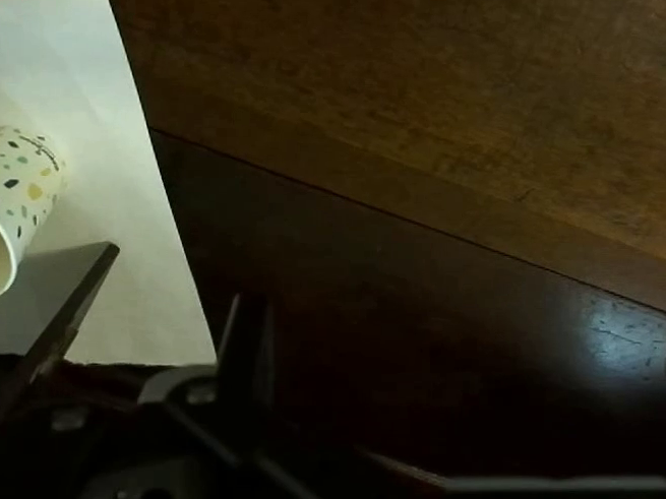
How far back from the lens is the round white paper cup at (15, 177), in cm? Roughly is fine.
~47 centimeters

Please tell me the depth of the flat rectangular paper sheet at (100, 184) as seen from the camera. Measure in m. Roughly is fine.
~0.53 meters

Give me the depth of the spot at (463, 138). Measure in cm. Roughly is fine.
~49 centimeters

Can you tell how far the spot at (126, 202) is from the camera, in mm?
~540 millimeters

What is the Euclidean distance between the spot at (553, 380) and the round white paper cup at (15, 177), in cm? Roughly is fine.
~42 centimeters

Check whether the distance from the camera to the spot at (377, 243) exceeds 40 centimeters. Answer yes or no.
Yes

